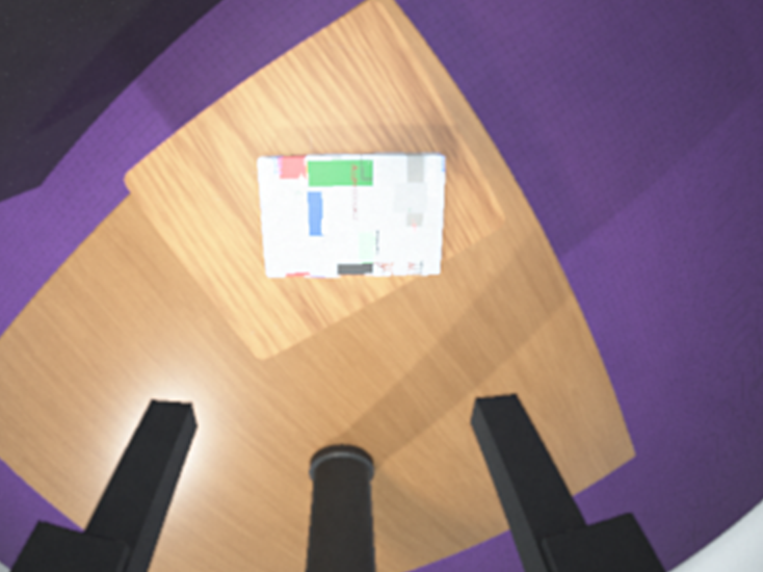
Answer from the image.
Identify whether the surface at (432, 405) is left or right of the gripper in the image. Answer in JSON.
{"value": "right"}
does the gripper need to shift right to line up with the book
Answer in JSON.
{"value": true}
Is the gripper lined up with the surface at (361, 249) to within 0.03 meters? Answer in JSON.
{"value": false}
What's the approach-axis offset to the book from the fingertips? Give it in m. Answer in JSON.
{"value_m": 0.295}
The surface at (488, 339): still ahead of the fingertips after they advance 0.4 meters in the direction they face? Answer in JSON.
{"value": false}
Is the surface at (488, 339) left or right of the gripper, and by how much? Give it in m. Answer in JSON. Positive means right.
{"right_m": 0.186}
